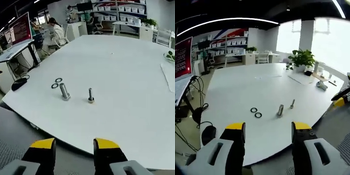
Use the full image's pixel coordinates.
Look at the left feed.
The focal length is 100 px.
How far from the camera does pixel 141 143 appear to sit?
0.207 meters

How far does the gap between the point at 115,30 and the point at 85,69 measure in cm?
453.3

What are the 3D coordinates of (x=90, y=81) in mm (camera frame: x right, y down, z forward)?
(12, -28, 427)

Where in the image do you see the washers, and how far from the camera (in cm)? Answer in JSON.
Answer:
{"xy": [55, 86], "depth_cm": 42.5}

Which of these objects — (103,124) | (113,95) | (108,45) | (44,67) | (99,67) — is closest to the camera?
(103,124)

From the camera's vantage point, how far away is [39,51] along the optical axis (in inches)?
100.99

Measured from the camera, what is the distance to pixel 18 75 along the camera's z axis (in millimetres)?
2008

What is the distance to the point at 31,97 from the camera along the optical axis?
0.386 meters

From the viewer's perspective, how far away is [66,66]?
0.559 metres

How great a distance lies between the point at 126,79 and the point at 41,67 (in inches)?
20.54

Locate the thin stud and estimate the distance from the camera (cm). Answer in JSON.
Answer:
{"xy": [91, 95], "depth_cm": 32.6}

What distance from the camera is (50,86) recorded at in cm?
42.9

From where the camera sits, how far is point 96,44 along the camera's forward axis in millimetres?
816

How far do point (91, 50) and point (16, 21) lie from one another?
720 millimetres

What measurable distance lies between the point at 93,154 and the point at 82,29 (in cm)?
411.7

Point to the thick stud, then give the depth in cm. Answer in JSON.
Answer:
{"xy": [64, 91], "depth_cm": 33.8}

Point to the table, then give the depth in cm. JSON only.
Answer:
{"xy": [134, 68], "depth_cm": 47.4}

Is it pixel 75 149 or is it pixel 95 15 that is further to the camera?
pixel 95 15

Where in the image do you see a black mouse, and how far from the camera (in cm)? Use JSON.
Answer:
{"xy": [20, 82], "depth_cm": 46.0}

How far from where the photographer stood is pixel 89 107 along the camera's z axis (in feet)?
1.046

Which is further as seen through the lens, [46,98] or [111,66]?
[111,66]

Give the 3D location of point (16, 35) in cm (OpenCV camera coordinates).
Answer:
(-59.5, -49.3, 61.7)
